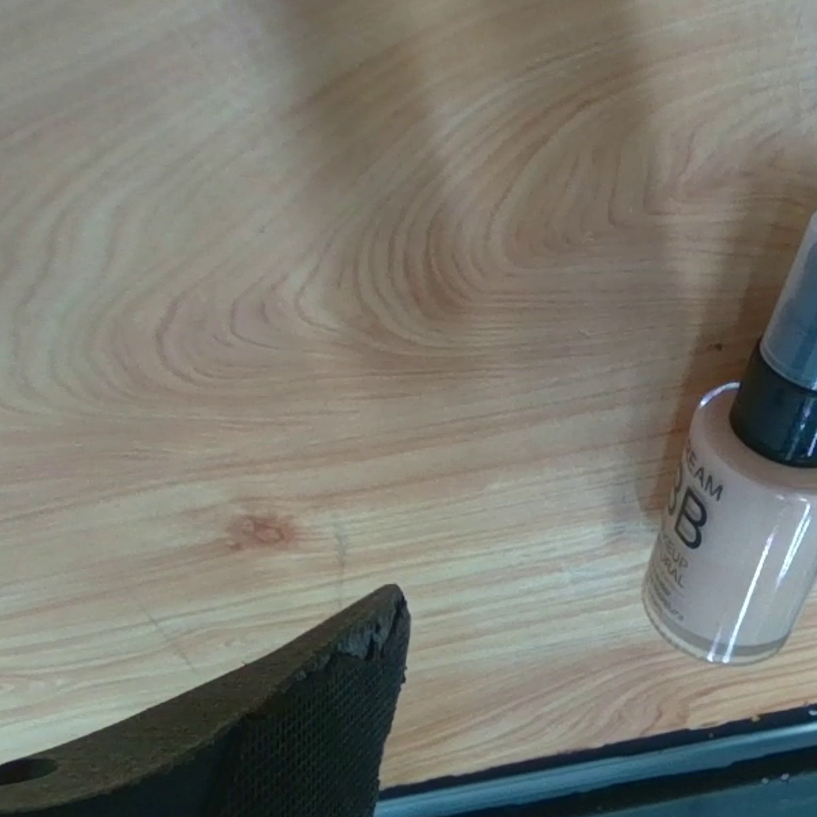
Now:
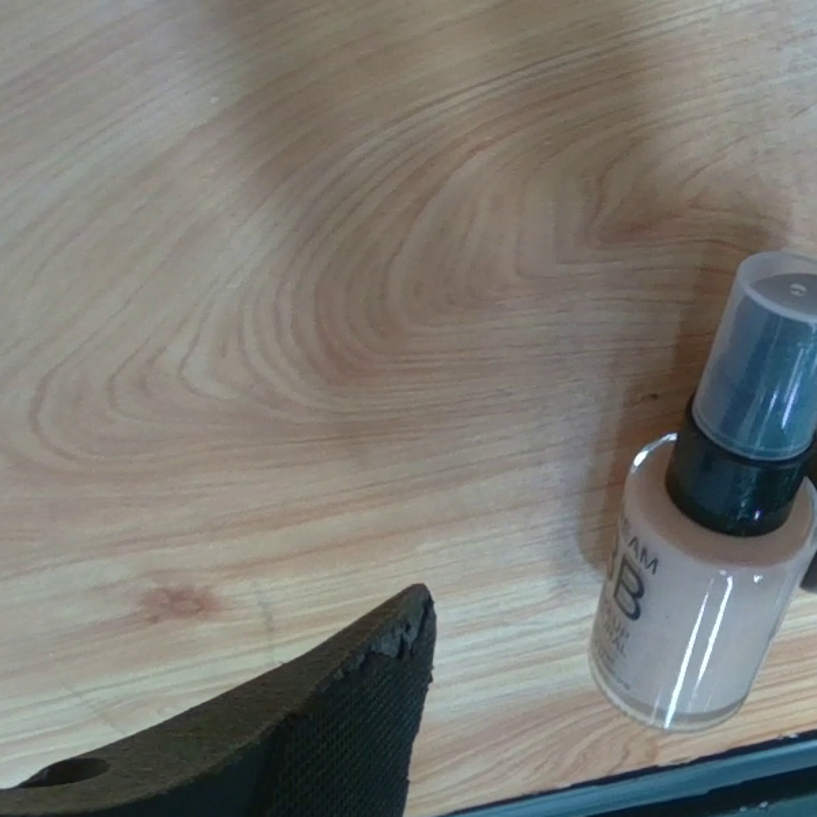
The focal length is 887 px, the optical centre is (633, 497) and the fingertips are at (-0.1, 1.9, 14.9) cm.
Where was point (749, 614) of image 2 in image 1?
[800, 544]
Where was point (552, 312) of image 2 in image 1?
[636, 260]
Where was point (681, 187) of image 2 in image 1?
[760, 148]
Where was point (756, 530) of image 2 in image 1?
[812, 462]
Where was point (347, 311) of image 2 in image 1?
[455, 249]
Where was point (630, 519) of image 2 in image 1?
[697, 451]
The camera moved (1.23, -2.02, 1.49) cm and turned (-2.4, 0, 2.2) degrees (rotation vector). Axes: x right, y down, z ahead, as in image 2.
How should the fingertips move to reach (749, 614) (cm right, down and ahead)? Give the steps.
In image 1: (800, 544)
Lens distortion: small
Without the rotation = (800, 544) rotated by (2.4, 0, -2.2) degrees = (801, 500)
Parallax in y = 500 − 614 = -114 px
Pixels from centre = 500 − 497 = 3 px
Depth = (focal length × move down − pixels from centre × move ahead) / parallax = (887 × (-2.02) − 3 × 1.49) / (-114) = (-1791.74 − 4.47) / (-114) = -1796.21 / (-114) = 15.8 cm
Right of the camera = (x − centre x) × depth / focal length = (749 − 633) × 15.8 / 887 = 2.1 cm
Down from the camera = (y − centre y) × depth / focal length = (614 − 497) × 15.8 / 887 = 2.1 cm
Offset = (right, down, depth) − fingertips = (2.1, 2.1, 15.8) − (-0.1, 1.9, 14.9) = (2.2, 0.2, 0.9) cm
Between the fingers? maybe
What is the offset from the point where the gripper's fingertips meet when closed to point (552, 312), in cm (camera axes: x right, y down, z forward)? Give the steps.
In image 1: (636, 260)
Lens distortion: small
Without the rotation = (636, 260) rotated by (2.4, 0, -2.2) degrees = (626, 220)
Parallax in y = 220 − 312 = -92 px
Pixels from centre = 220 − 497 = -277 px
Depth = (focal length × move down − pixels from centre × move ahead) / parallax = (887 × (-2.02) − (-277) × 1.49) / (-92) = (-1791.74 − (-412.73)) / (-92) = -1379.01 / (-92) = 15.0 cm
Right of the camera = (x − centre x) × depth / focal length = (552 − 633) × 15.0 / 887 = -1.4 cm
Down from the camera = (y − centre y) × depth / focal length = (312 − 497) × 15.0 / 887 = -3.1 cm
Offset = (right, down, depth) − fingertips = (-1.4, -3.1, 15.0) − (-0.1, 1.9, 14.9) = (-1.3, -5.0, 0.1) cm
Between the fingers? no
